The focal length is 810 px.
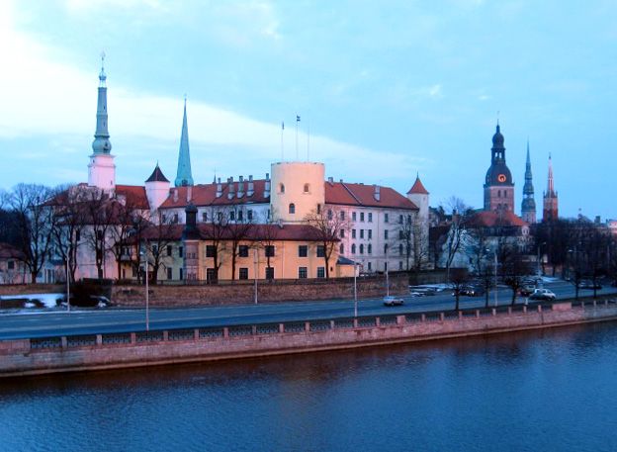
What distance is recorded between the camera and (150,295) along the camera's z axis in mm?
68750

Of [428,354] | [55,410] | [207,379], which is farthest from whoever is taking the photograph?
[428,354]

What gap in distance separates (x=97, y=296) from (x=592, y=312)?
142ft

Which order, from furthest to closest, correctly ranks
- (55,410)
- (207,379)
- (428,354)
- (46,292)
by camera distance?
(46,292), (428,354), (207,379), (55,410)

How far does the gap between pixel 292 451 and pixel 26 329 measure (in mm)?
24341

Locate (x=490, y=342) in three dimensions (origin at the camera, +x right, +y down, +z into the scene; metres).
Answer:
(13.14, 8.40, 58.00)

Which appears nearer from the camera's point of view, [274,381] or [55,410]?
[55,410]

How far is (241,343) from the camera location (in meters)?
47.5

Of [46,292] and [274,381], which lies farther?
[46,292]

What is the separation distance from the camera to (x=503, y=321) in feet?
206

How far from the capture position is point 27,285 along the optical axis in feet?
225

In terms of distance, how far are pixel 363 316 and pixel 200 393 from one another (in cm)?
2149

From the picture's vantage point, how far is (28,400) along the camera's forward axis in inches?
1462

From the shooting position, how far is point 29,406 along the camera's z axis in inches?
1421

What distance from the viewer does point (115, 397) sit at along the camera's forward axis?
125 ft

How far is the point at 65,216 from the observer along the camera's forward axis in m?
79.2

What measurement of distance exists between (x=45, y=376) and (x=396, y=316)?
81.5ft

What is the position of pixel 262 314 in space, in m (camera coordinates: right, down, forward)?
(-3.53, 6.76, 61.84)

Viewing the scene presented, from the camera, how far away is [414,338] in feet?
185

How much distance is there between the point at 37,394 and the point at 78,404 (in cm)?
276

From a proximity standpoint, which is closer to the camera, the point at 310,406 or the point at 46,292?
the point at 310,406

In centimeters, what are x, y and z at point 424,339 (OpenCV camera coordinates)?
(822, 805, 5700)

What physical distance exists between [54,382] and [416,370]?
19.9 meters
